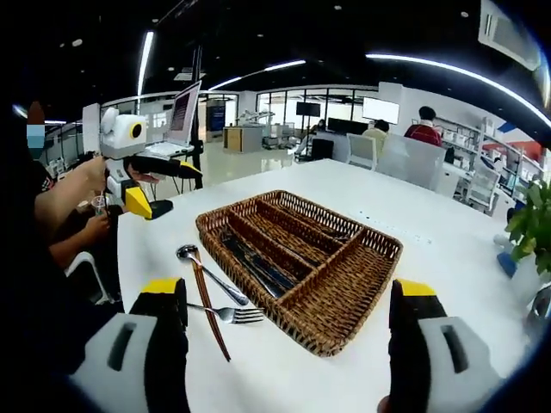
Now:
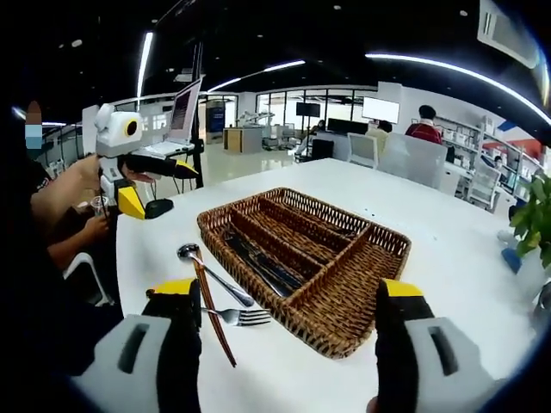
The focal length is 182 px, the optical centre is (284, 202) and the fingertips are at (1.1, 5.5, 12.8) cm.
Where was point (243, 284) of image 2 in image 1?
[238, 284]
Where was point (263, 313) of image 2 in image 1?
[256, 312]
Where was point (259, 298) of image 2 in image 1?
[253, 298]
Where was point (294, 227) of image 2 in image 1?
[289, 229]
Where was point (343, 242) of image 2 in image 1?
[335, 245]
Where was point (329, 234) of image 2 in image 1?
[322, 237]
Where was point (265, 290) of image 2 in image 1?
[258, 290]
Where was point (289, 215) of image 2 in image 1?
[284, 218]
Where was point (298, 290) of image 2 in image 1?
[289, 291]
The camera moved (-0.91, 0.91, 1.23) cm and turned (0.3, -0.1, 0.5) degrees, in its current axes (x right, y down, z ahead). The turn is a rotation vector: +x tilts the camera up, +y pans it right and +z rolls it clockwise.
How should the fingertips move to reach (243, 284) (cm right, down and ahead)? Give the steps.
In image 1: (238, 284)
Lens distortion: small
Without the rotation = (238, 284) rotated by (-0.3, 0.1, -0.5) degrees = (239, 286)
Shift in x = 239 - 243 = -4 px, too small to triangulate
Depth ≈ 24.2 cm
Right of the camera ≈ -6.1 cm
Down from the camera ≈ 12.0 cm
Offset = (right, down, depth) - fingertips = (-6.1, 12.0, 24.2) - (1.1, 5.5, 12.8) = (-7.2, 6.5, 11.4) cm
Would the fingertips close on that exact spot? no
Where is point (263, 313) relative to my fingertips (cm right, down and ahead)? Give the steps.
In image 1: (256, 312)
Lens distortion: too large to triangulate
Depth ≈ 21.0 cm
Right of the camera ≈ -2.8 cm
Down from the camera ≈ 15.0 cm
Offset = (right, down, depth) - fingertips = (-2.8, 15.0, 21.0) - (1.1, 5.5, 12.8) = (-3.9, 9.5, 8.2) cm
Would the fingertips close on that exact spot? no
